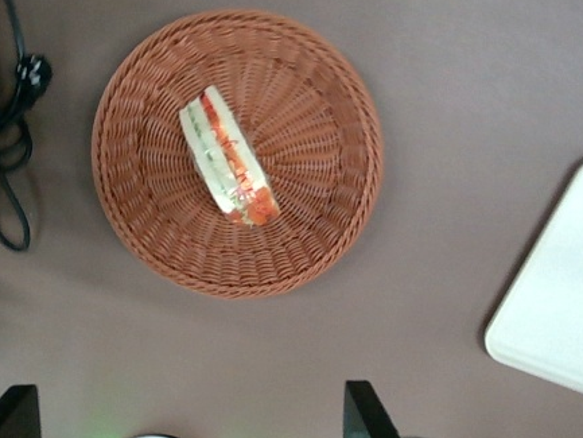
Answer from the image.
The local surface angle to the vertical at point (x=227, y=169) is 41°.
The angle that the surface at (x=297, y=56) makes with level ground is 57°.
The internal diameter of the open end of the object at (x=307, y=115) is 273 mm.
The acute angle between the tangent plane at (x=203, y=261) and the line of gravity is 38°.
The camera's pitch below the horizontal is 72°.
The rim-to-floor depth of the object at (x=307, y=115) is 45 mm.
